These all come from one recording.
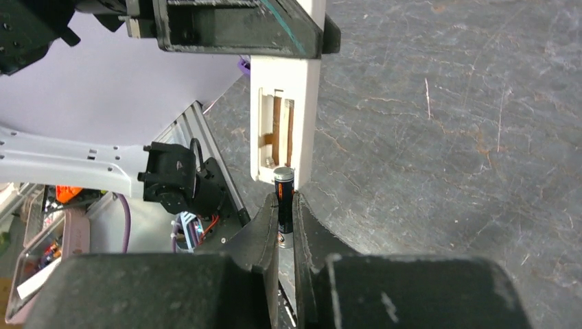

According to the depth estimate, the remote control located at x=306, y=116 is 165 millimeters from the camera.
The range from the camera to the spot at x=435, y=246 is 321 millimeters.
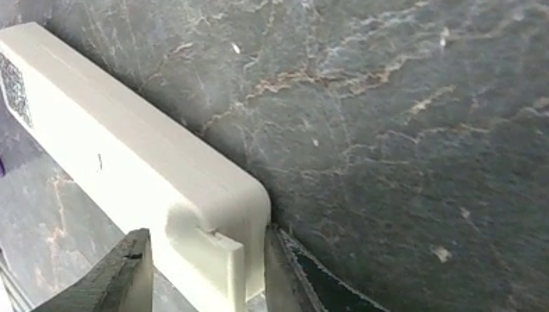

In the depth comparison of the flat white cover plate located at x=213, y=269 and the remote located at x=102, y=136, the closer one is the flat white cover plate.
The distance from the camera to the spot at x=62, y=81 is 196 millimeters.
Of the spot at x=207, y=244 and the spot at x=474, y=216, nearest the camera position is the spot at x=474, y=216.
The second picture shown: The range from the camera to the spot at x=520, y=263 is 99 millimeters.
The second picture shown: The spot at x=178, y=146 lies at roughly 161 millimeters from the camera.
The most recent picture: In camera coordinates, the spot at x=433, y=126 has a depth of 102 millimeters.
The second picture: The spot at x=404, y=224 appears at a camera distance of 116 millimeters.
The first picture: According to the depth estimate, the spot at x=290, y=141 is 176 millimeters from the camera.
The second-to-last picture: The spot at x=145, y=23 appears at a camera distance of 154 millimeters.
